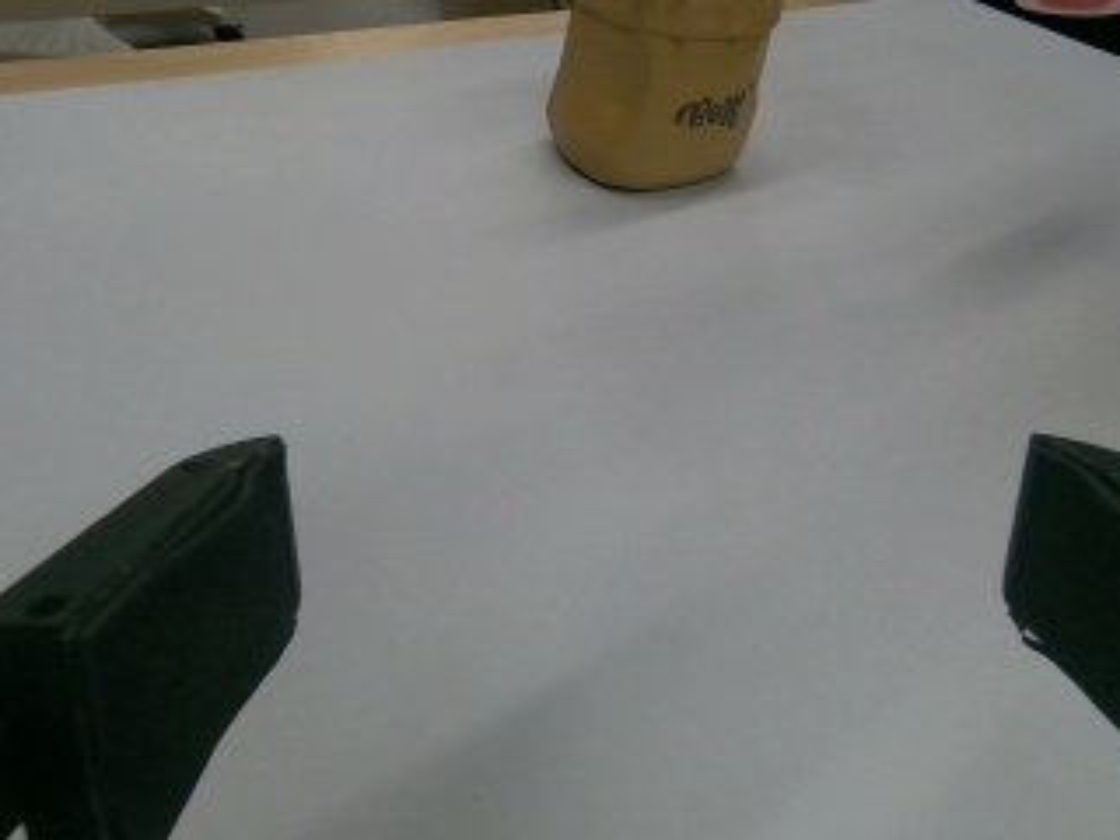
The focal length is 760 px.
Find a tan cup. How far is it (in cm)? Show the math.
Pixel: (649, 110)
Opposite edges: (551, 94), (757, 94)
Apparent span = 757 - 551 = 206 px
Actual span ~ 8.1 cm
Distance from the camera = focal length * actual span / apparent span = 760 * 8.1 / 206 = 29.9 cm
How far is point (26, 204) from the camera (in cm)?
25.2
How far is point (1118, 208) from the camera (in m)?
0.350
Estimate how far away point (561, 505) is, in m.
0.185
